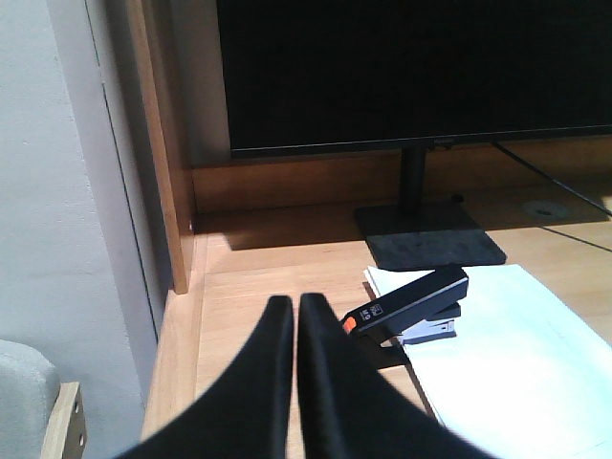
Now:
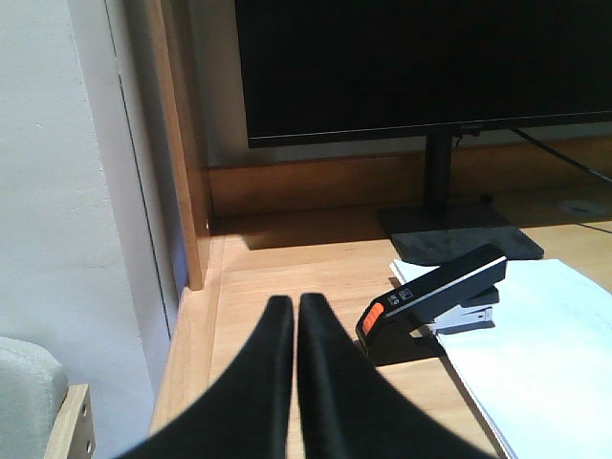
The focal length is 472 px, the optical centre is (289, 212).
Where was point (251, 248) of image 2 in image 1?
[233, 248]
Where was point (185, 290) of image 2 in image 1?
[171, 293]
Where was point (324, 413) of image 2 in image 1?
on the gripper
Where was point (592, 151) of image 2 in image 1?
[559, 153]
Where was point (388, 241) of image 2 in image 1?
[364, 243]
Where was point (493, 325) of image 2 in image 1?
[455, 335]
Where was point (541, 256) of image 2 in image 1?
[504, 261]
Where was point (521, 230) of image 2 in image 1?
[487, 234]
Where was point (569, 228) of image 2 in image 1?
[532, 231]
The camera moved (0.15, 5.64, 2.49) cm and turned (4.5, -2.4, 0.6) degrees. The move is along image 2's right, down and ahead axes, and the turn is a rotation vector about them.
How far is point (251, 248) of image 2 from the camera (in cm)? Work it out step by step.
In image 1: (233, 248)
Lens distortion: small
Without the rotation = (233, 248) rotated by (-4.5, 2.4, -0.6) degrees = (253, 286)
Parallax in y = 286 − 248 = 38 px
Pixels from centre = 286 − 212 = 74 px
Depth = (focal length × move down − pixels from centre × move ahead) ÷ parallax = (472 × 5.64 − 74 × 2.49) ÷ 38 = (2662.08 − 184.26) ÷ 38 = 2477.82 ÷ 38 = 65.2 cm
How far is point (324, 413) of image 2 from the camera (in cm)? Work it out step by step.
In image 1: it moves with the camera, so can't triangulate
Depth by eye ≈ 6.9 cm
